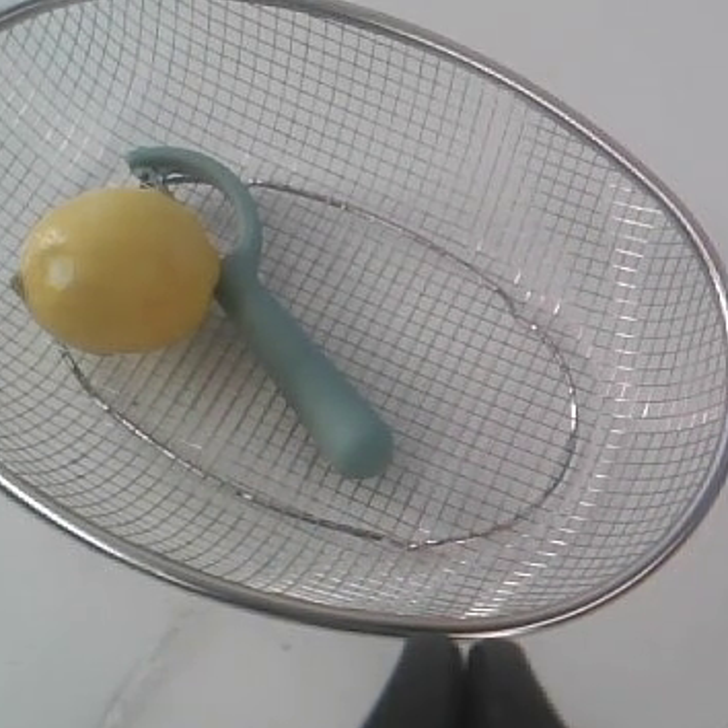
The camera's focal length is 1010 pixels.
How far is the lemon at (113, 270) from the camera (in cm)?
32.6
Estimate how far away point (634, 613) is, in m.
0.36
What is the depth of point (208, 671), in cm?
35.2
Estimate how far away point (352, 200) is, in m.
0.41
